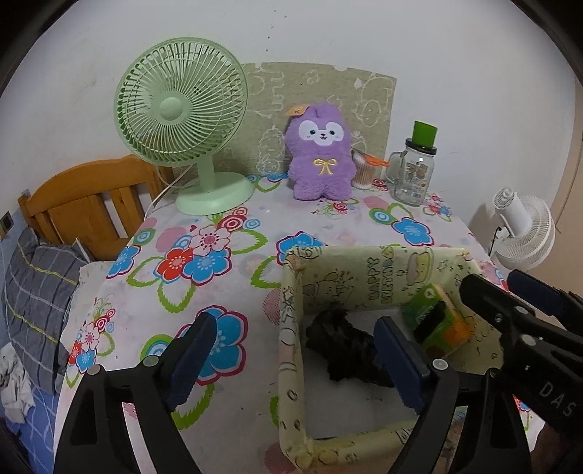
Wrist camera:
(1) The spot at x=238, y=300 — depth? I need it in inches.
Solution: 10.2 in.
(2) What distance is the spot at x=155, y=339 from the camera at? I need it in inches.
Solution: 8.3 in.
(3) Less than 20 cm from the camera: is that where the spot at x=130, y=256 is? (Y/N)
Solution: N.
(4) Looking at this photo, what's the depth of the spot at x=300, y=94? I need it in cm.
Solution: 40.8 cm.
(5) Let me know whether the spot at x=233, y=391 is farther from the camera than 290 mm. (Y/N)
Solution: N.
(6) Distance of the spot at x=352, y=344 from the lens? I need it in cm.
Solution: 17.8 cm.
